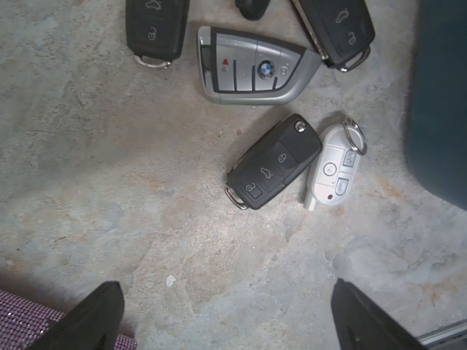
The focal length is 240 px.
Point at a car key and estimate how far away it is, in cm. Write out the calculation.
Position in the image: (286, 150)
Opposite edges: (253, 145), (290, 183)
Size in the image = sqrt((290 - 253)**2 + (183 - 145)**2) = 53 px
Real size ~ 3.3 cm
Distance = focal length * real size / size in the image = 240 * 3.3 / 53 = 14.9 cm
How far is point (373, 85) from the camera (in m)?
0.163
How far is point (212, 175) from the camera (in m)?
0.166
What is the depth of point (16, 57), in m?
0.143
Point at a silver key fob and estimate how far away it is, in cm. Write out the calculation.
Position in the image: (255, 70)
Opposite edges: (198, 62), (309, 81)
Size in the image = sqrt((309 - 198)**2 + (81 - 62)**2) = 113 px
Real size ~ 6.8 cm
Distance = focal length * real size / size in the image = 240 * 6.8 / 113 = 14.4 cm
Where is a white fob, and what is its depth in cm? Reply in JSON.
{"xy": [334, 168], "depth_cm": 16.0}
